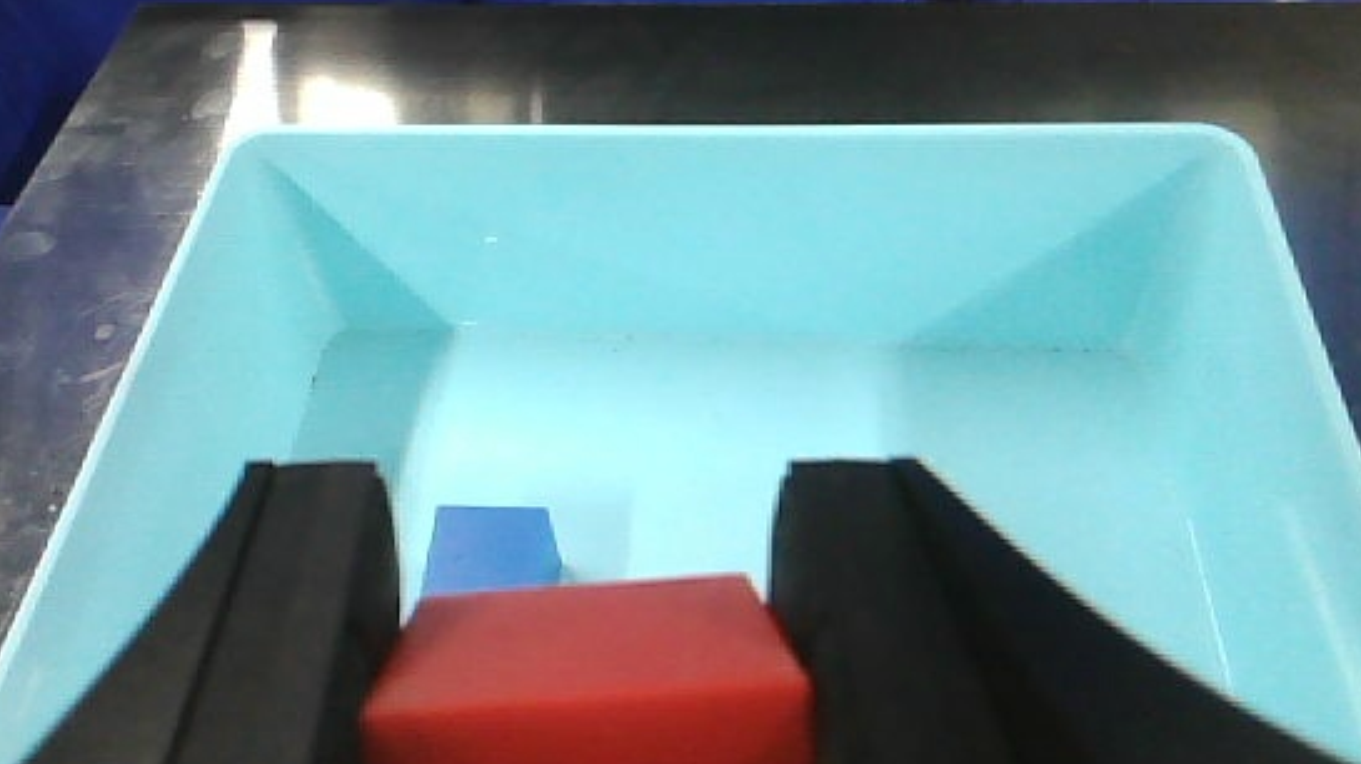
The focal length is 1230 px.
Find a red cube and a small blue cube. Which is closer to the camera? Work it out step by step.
Red cube: pixel (593, 717), depth ≈ 8.7 cm
Small blue cube: pixel (495, 543), depth ≈ 36.5 cm
Compare the depths: 8.7 < 36.5
Answer: red cube
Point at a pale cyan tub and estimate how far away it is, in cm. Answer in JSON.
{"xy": [156, 403], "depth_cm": 34.5}
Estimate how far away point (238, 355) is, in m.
0.394
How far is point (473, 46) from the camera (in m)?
0.579
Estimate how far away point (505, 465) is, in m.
0.422
